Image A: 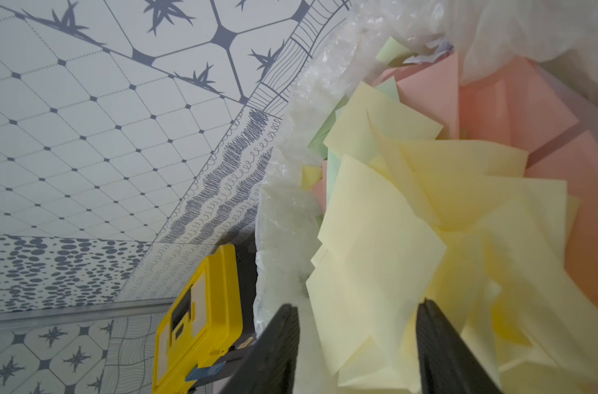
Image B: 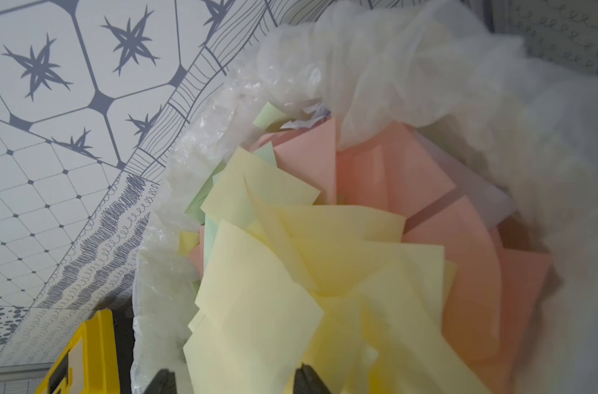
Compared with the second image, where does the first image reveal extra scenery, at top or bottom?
Bottom

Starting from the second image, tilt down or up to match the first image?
Down

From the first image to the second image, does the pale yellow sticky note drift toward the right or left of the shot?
Left

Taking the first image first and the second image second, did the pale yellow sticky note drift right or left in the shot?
Left

